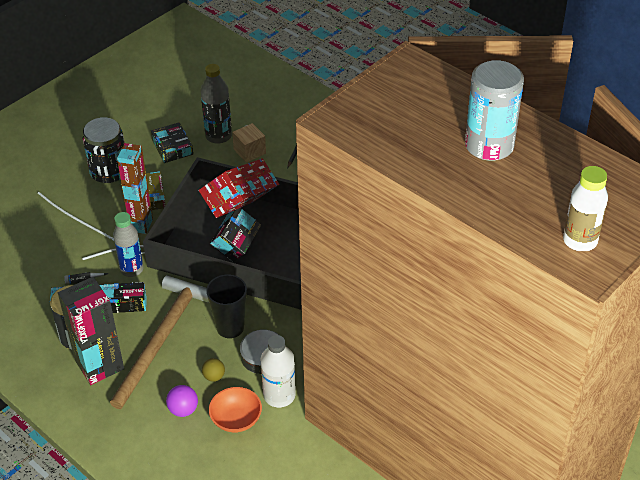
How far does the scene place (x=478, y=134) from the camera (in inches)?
61.74

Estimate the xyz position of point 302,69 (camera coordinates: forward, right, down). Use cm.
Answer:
(435.0, -6.3, -61.8)

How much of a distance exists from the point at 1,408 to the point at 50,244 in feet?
3.362

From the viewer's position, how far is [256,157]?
2640 millimetres

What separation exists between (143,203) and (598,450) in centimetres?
107.1

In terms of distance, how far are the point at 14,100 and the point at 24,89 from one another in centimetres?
3.5

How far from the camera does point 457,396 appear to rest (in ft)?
5.781

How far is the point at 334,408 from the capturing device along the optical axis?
206.1cm

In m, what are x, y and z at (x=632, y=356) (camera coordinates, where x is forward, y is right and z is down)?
(1.674, 0.436, 0.162)

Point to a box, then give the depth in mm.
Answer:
(235, 234), 2395 mm

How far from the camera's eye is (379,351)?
6.056 ft

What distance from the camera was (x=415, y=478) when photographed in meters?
1.999

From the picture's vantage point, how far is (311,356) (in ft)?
6.601

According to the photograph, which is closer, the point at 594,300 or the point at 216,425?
the point at 594,300

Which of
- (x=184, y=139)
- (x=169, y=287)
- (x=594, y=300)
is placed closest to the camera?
(x=594, y=300)

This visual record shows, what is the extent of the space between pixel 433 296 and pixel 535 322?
0.176 meters

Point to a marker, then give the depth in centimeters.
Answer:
(81, 276), 238.4 centimeters

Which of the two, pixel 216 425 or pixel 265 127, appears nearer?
pixel 216 425

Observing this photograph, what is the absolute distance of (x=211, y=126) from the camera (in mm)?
2641
